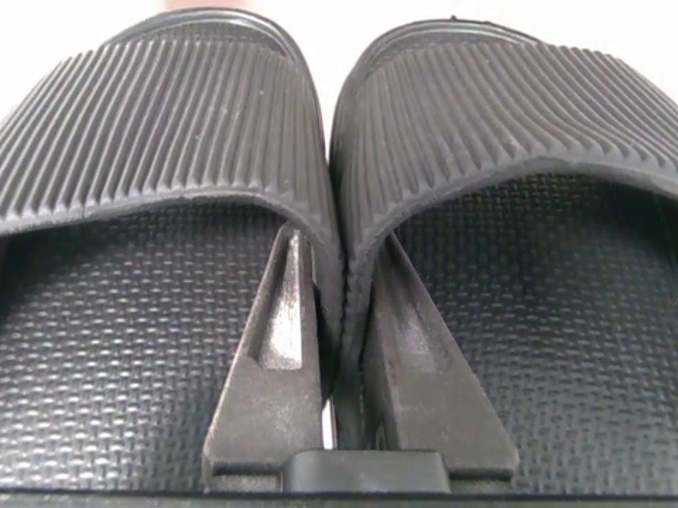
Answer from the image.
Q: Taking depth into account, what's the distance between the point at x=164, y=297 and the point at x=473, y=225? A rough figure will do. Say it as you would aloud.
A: three inches
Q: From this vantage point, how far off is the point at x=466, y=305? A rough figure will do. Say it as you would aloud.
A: five inches
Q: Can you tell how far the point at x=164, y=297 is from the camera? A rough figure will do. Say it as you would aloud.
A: five inches
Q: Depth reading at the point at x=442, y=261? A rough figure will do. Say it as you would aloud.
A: five inches
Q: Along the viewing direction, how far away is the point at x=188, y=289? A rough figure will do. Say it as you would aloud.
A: five inches
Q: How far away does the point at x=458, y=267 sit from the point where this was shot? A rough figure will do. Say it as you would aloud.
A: five inches
